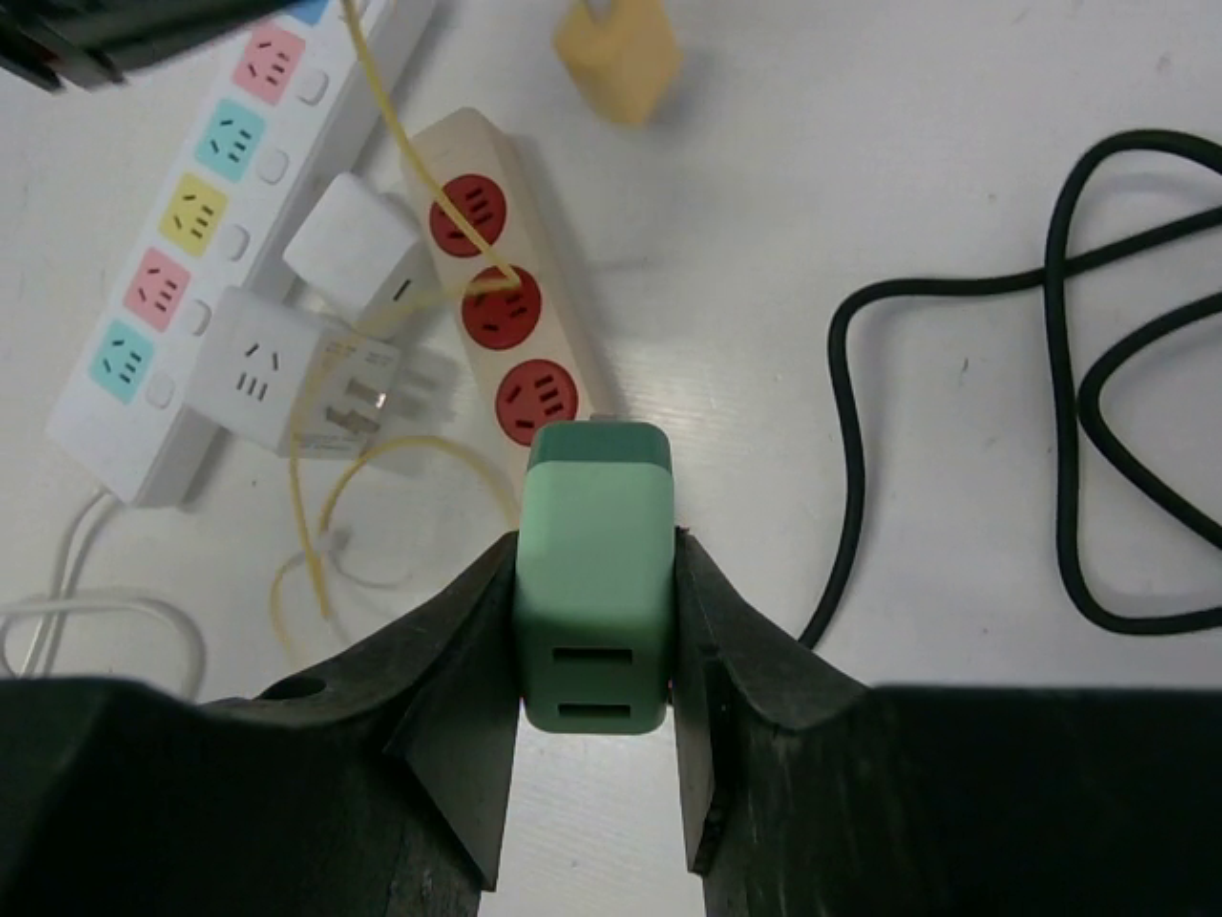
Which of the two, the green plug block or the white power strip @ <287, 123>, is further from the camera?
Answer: the white power strip
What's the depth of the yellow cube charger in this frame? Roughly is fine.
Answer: 28 centimetres
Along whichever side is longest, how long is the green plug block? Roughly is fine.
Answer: 5 centimetres
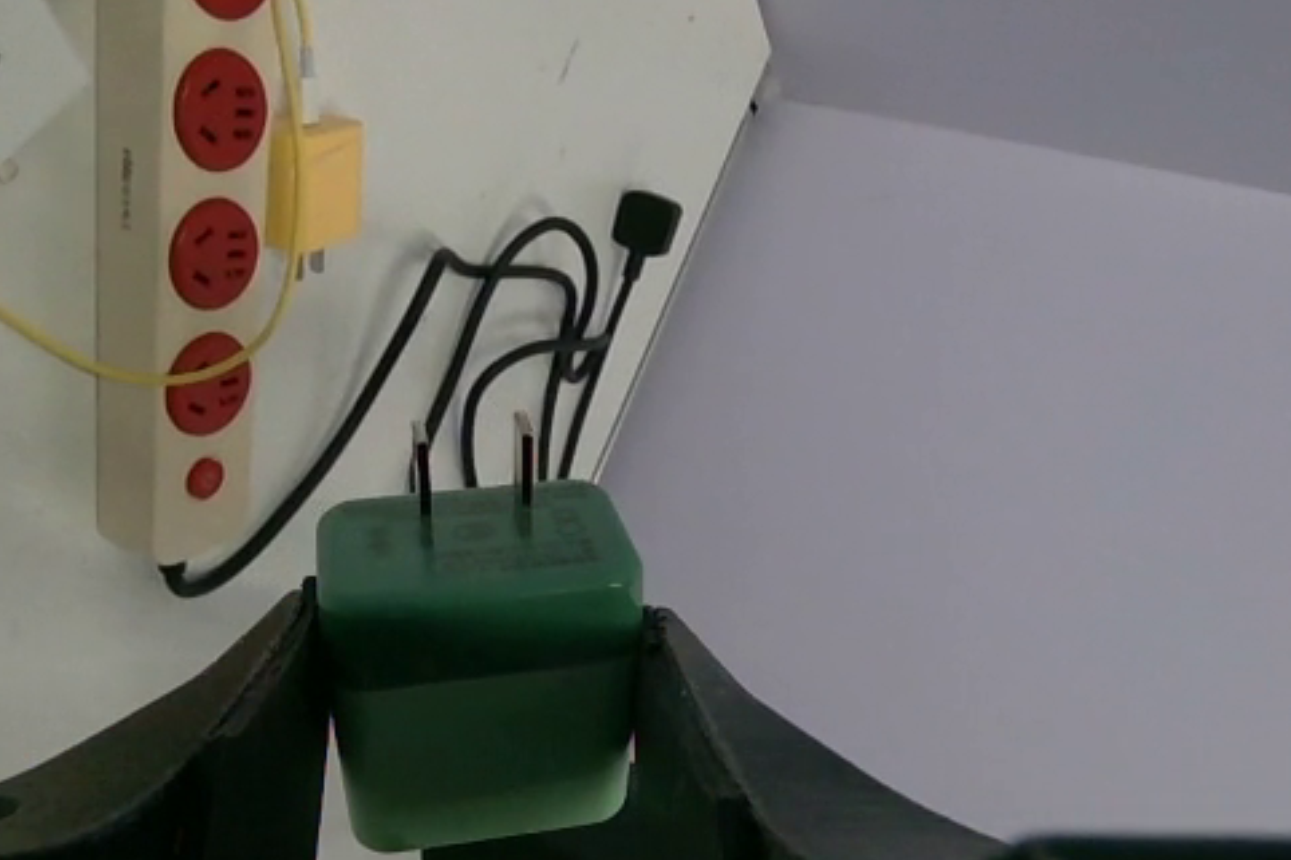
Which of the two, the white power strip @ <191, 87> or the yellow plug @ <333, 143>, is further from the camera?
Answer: the yellow plug
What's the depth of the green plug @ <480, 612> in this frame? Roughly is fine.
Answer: 13 centimetres
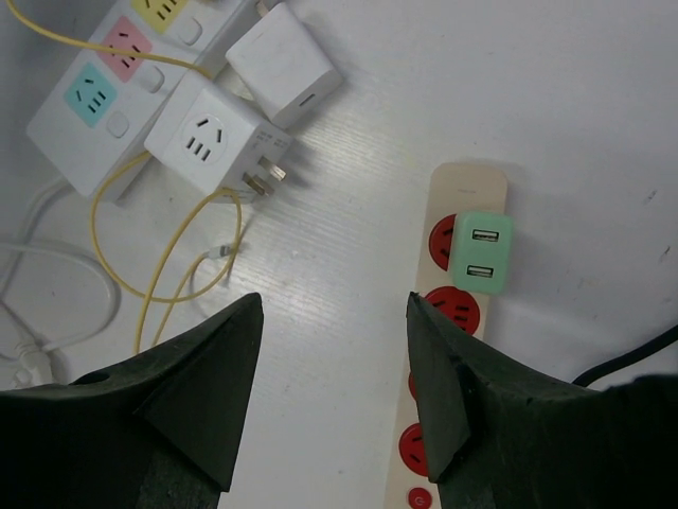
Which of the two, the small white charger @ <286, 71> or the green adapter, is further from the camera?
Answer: the small white charger
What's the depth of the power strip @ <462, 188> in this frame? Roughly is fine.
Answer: 25 centimetres
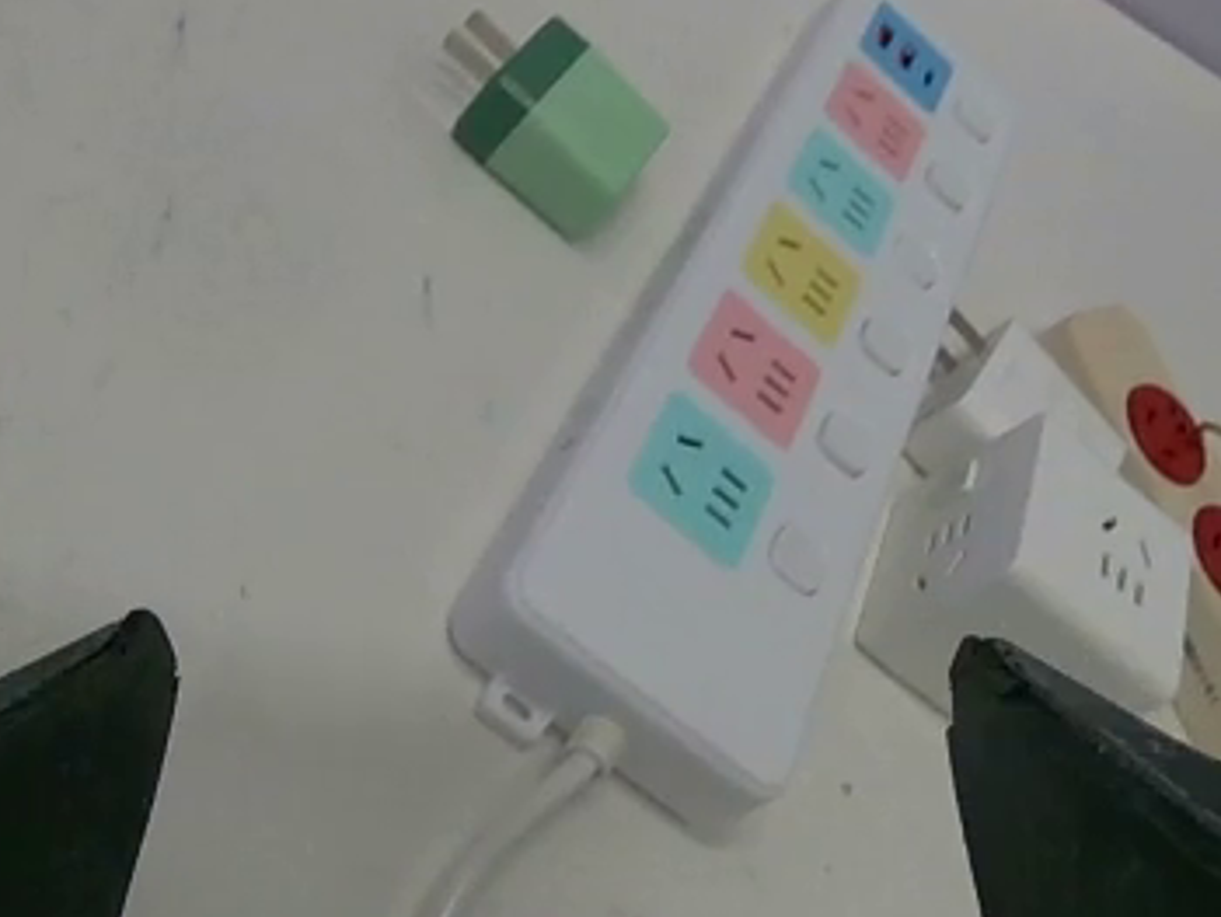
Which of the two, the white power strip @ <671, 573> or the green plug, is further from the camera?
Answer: the green plug
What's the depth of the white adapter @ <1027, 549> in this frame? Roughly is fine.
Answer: 33 centimetres
